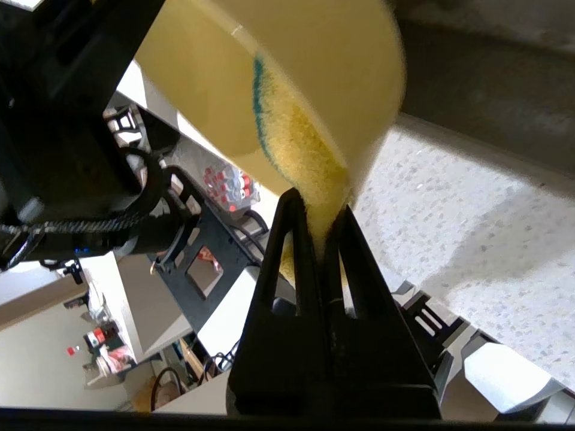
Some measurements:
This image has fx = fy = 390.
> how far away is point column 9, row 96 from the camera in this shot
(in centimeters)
15.5cm
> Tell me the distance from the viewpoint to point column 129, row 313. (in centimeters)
150.4cm
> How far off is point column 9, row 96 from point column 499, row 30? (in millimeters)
370mm
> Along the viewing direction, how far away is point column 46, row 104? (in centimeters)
16.1cm
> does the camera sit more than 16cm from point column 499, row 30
yes
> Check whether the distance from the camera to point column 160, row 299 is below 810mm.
no
